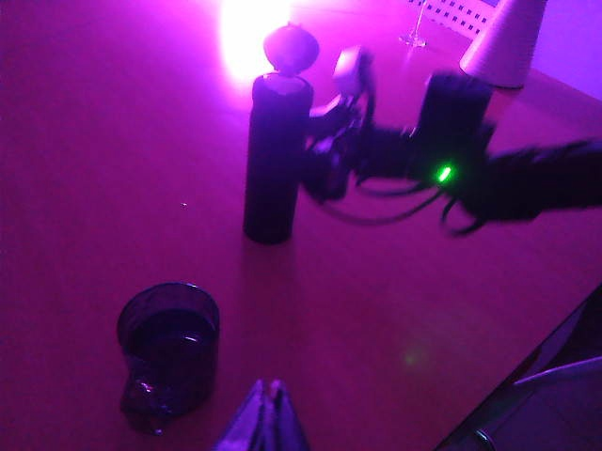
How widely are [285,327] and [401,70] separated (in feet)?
2.580

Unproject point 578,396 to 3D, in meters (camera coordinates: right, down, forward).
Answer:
(0.868, 0.551, 1.380)

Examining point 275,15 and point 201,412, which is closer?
point 201,412

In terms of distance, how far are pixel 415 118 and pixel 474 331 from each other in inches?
19.78

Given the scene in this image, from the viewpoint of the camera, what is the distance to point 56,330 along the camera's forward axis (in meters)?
0.427

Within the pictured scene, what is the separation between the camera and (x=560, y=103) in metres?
1.029

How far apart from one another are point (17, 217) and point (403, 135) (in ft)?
1.546

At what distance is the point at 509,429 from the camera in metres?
1.289

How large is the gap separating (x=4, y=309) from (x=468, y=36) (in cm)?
136.3

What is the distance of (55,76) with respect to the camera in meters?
0.783

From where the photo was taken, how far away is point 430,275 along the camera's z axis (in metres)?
0.555

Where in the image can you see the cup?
[170,343]

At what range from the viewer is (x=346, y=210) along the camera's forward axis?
626 mm

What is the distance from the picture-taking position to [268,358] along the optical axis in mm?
437

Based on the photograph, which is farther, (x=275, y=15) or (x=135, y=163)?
(x=275, y=15)

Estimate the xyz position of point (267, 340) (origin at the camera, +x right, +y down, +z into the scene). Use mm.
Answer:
(-44, 121, 452)

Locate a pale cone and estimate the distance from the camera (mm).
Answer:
[503, 42], 994 mm

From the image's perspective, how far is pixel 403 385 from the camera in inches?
17.18

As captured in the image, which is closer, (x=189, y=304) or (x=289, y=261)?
(x=189, y=304)
